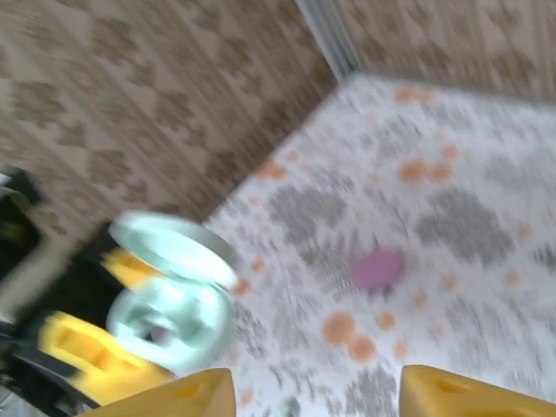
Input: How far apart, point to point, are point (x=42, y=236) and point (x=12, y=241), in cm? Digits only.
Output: 1.6
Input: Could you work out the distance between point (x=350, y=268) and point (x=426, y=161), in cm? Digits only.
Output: 18.5
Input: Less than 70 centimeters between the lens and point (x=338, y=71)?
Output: nope
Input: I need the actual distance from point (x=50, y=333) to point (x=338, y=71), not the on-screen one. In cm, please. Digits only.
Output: 78.4
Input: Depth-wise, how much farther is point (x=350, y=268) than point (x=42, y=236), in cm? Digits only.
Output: 30.5
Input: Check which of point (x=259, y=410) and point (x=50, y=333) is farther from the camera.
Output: point (x=259, y=410)
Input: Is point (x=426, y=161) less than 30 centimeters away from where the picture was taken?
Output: nope
